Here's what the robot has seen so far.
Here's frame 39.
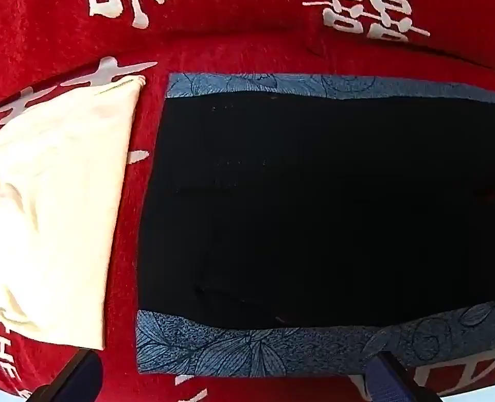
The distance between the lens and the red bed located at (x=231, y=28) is 42.8 cm.
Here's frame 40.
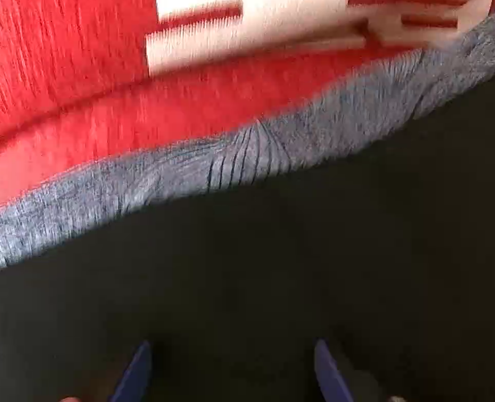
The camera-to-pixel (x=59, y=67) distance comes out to 15.4 cm.
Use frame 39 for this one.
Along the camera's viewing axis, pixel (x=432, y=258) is 28.0 cm out.
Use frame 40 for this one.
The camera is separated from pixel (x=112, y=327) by 11.5 cm.
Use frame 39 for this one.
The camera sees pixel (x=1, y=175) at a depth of 37.8 cm.
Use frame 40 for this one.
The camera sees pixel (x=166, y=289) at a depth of 12.3 cm.
